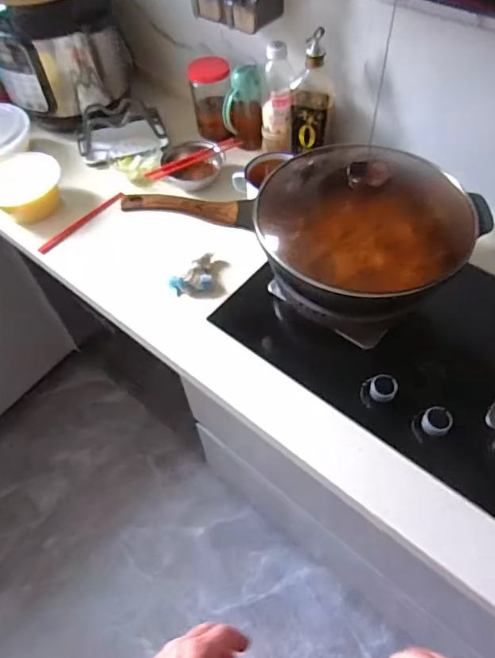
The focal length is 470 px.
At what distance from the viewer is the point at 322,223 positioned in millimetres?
776

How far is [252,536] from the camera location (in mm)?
1381

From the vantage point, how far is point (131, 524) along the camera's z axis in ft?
4.805

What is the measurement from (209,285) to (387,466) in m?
0.431

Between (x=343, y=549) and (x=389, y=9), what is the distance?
4.164 ft

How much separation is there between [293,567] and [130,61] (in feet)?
4.860

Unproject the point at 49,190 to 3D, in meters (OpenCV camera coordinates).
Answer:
(-0.420, -0.296, 1.004)

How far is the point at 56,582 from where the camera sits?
4.489ft

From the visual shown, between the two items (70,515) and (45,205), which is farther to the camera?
(70,515)

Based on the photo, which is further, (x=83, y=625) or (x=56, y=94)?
(x=83, y=625)

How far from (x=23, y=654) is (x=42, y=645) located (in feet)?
0.172

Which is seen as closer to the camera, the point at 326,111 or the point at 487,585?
the point at 487,585

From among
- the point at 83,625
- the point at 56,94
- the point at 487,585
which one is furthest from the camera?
the point at 83,625

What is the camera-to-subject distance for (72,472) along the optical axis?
64.88 inches

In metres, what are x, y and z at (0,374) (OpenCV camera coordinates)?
(-0.841, 0.153, 1.645)

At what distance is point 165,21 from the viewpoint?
1189mm

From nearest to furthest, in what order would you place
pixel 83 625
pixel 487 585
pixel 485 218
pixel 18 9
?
pixel 487 585, pixel 485 218, pixel 18 9, pixel 83 625

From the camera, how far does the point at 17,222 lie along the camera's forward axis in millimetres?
993

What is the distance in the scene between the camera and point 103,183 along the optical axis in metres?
1.170

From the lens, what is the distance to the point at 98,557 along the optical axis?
4.618ft

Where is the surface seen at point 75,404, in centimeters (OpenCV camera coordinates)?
(-65.0, 28.4, 182.3)

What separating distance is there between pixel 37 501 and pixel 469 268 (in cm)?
147.4

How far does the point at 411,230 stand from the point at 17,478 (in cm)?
150.3
